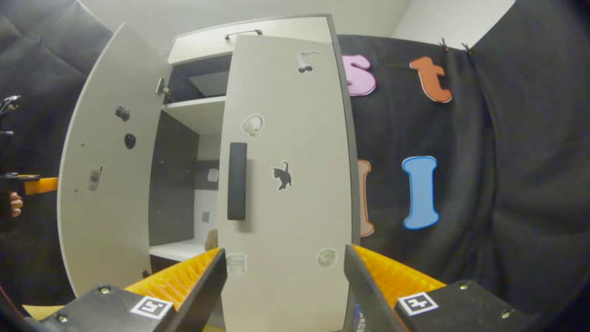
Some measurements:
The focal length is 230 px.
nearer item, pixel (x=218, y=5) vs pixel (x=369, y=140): pixel (x=369, y=140)
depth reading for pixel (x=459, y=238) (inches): 28.8
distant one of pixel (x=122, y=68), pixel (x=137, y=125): pixel (x=137, y=125)
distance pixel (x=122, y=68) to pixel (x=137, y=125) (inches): 6.5
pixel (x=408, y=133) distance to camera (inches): 32.1
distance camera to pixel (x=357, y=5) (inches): 60.2
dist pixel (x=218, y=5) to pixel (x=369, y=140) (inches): 73.4
